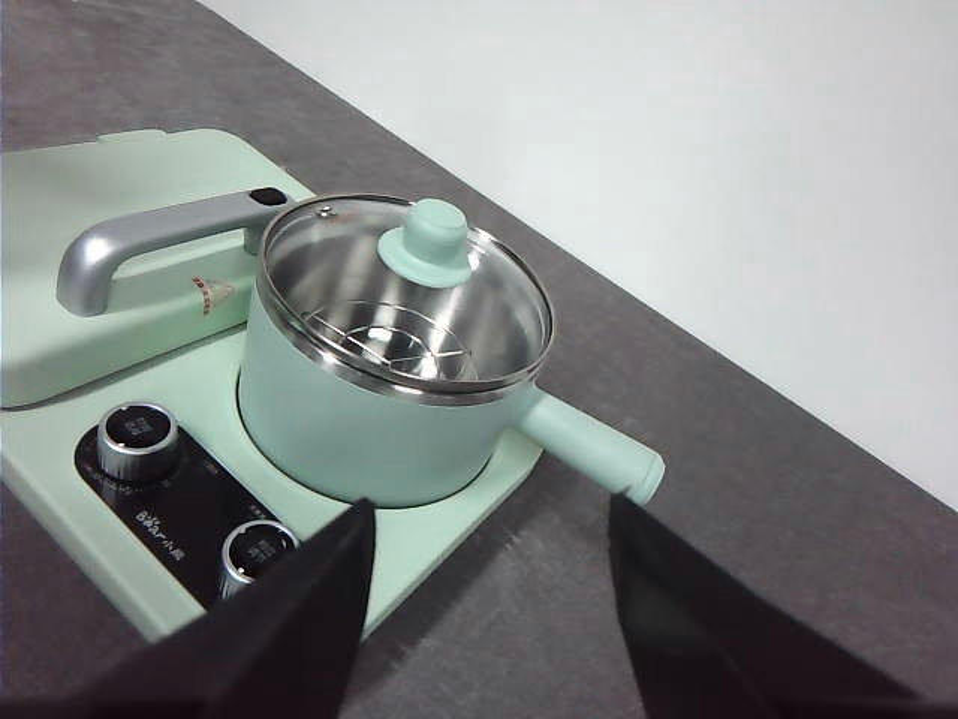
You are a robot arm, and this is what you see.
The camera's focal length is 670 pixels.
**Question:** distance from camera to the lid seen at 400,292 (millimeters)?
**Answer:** 394mm

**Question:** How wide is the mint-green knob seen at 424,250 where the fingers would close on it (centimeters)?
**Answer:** 4.2cm

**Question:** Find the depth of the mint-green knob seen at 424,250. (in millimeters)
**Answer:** 327mm

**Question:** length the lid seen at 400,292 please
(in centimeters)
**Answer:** 15.2cm

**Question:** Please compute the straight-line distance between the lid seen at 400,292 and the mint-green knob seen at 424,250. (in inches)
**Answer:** 2.8in

